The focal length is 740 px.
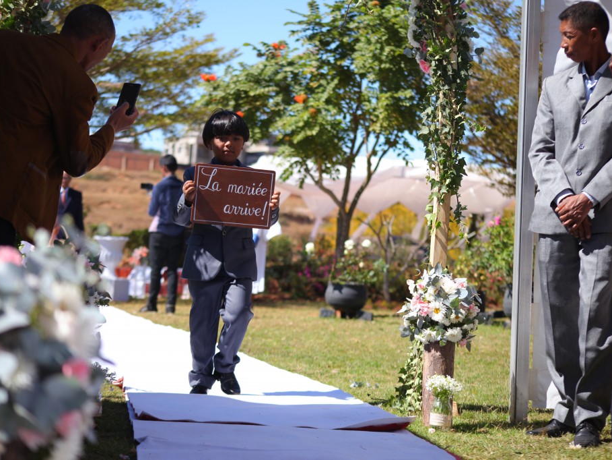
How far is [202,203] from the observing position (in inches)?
193

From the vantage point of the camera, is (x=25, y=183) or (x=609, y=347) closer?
(x=25, y=183)

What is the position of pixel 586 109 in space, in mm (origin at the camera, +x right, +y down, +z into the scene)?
(1588, -681, 4200)

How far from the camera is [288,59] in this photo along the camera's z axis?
15.1m

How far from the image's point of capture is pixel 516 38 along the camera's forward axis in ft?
43.9

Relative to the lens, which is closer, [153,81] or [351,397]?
[351,397]

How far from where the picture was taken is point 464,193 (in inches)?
828

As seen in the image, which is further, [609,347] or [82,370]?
[609,347]

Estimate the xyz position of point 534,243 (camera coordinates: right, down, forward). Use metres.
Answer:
(1.68, 0.10, 5.43)

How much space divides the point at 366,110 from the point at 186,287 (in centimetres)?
492

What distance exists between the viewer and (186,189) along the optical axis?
16.0 feet

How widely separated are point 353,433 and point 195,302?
4.94 ft

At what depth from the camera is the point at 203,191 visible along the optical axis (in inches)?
194

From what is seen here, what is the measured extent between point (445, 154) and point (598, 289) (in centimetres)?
131

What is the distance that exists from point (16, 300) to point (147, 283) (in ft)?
44.3

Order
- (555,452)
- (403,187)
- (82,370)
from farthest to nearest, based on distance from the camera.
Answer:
(403,187)
(555,452)
(82,370)

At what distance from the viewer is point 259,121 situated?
15.1 metres

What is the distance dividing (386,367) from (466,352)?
1.41 meters

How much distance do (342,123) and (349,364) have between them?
821 cm

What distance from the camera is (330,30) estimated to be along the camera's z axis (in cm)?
1463

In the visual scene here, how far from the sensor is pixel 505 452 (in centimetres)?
386

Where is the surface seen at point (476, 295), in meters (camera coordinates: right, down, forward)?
(1.05, 0.40, 4.57)

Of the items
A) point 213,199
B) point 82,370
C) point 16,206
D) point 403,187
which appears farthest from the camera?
point 403,187
